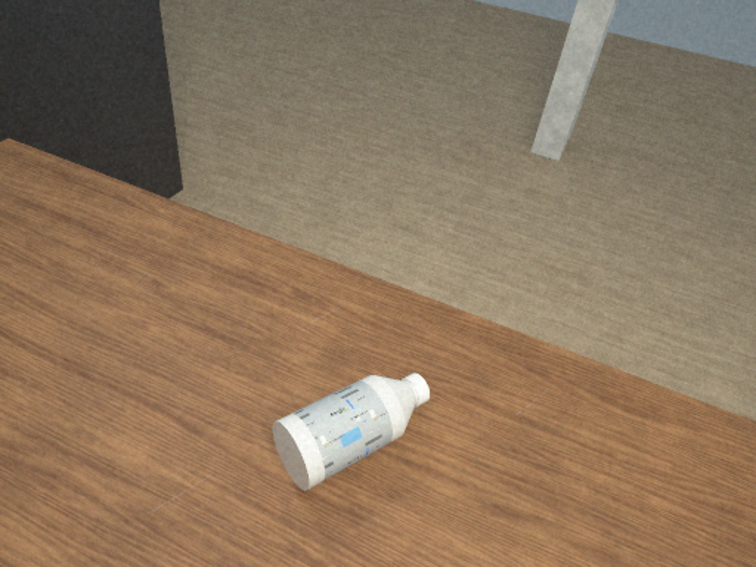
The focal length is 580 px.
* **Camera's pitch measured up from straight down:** 49 degrees
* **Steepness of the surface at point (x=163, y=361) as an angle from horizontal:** 0 degrees
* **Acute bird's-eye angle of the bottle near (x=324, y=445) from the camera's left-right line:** 36 degrees
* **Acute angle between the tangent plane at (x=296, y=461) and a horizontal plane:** 89 degrees
